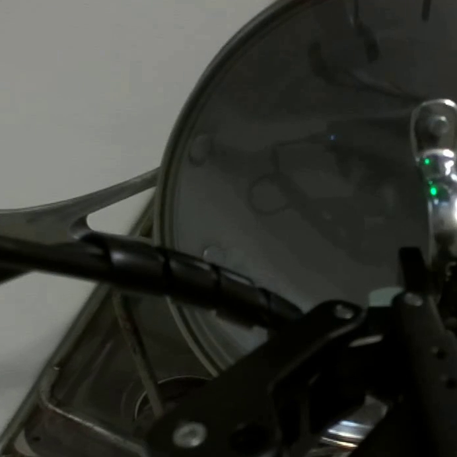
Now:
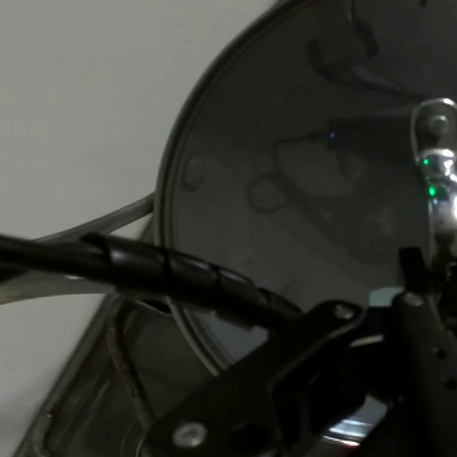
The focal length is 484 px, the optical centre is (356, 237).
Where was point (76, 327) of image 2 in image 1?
[83, 287]
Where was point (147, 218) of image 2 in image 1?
[149, 193]
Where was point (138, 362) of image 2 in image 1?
[140, 324]
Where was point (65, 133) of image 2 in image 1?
[79, 105]
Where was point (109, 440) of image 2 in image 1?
[111, 395]
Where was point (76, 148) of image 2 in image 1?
[90, 119]
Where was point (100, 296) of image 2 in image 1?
hidden
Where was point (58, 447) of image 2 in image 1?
[63, 398]
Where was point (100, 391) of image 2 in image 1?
[104, 349]
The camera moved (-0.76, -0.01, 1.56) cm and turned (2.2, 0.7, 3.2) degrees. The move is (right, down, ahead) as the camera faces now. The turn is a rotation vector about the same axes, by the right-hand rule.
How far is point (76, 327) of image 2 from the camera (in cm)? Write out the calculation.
In image 1: (83, 287)
Lens distortion: small
With the camera's turn undone = (83, 287) rotated by (-2.2, -0.7, -3.2) degrees = (77, 322)
Shift in y = 322 - 327 = -5 px, too small to triangulate
Depth ≈ 29.8 cm
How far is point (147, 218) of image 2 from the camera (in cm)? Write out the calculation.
In image 1: (149, 193)
Lens distortion: small
With the camera's turn undone = (149, 193) rotated by (-2.2, -0.7, -3.2) degrees = (141, 223)
Shift in x = 141 - 147 = -6 px, too small to triangulate
Depth ≈ 27.4 cm
